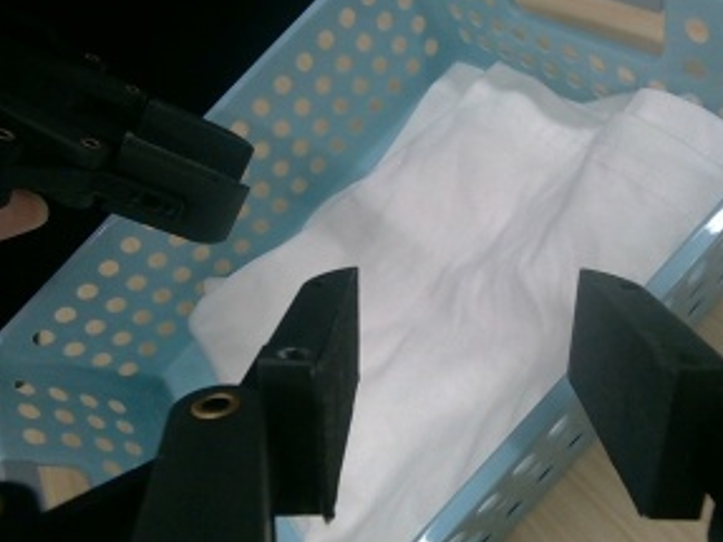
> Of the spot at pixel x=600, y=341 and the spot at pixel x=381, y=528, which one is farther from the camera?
The spot at pixel x=381, y=528.
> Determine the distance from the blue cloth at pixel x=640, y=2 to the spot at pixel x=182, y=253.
Not in the image.
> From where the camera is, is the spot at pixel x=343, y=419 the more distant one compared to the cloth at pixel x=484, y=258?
Nope.
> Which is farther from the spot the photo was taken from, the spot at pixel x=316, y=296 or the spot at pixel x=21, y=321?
The spot at pixel x=21, y=321.
